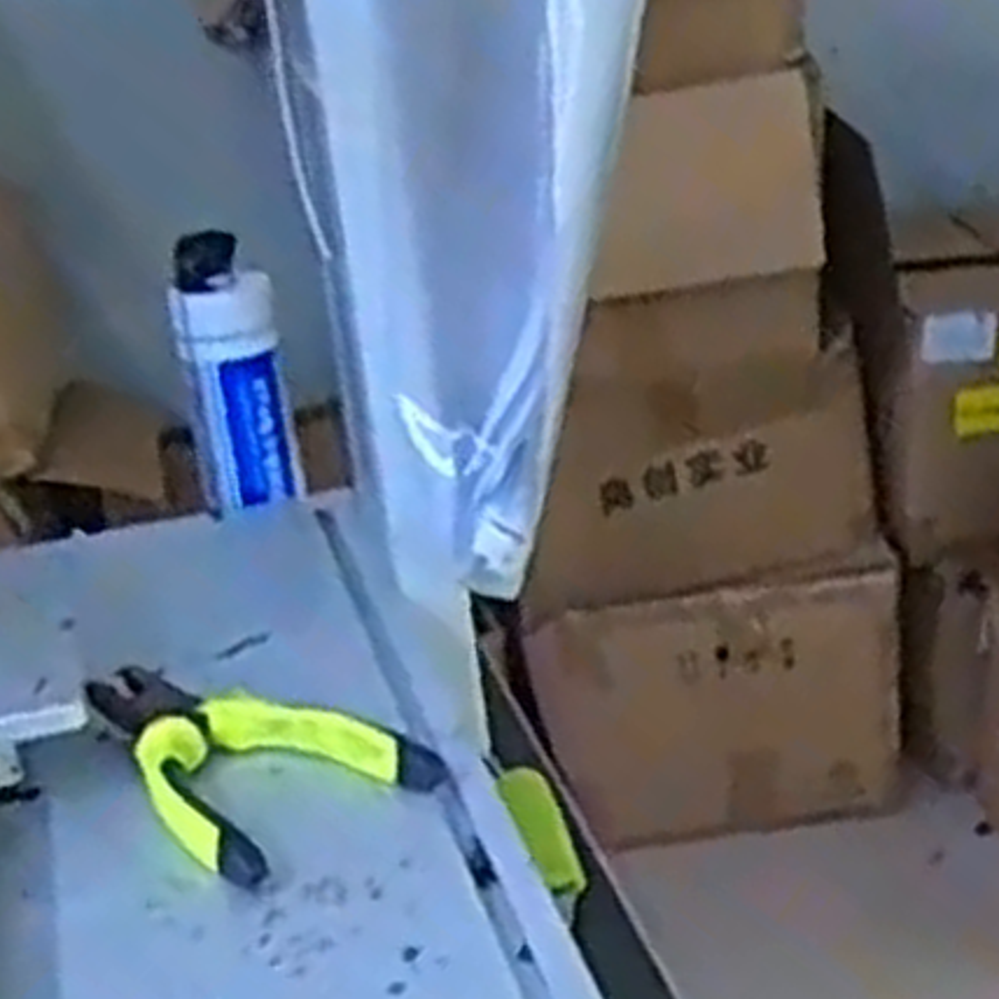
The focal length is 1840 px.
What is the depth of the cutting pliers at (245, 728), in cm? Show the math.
Opposite edges: (86, 698), (447, 777)
Real size across the line of sight ≈ 13.2 cm
Size in the image = √((447 − 86)² + (777 − 698)²) = 370 px
Distance from the camera = focal length × real size / size in the image = 1840 × 13.2 / 370 = 65.6 cm
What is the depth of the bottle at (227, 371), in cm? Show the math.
Opposite edges: (205, 229), (258, 509)
Real size across the line of sight ≈ 13.8 cm
Size in the image = √((258 − 205)² + (509 − 229)²) = 285 px
Distance from the camera = focal length × real size / size in the image = 1840 × 13.8 / 285 = 89.1 cm
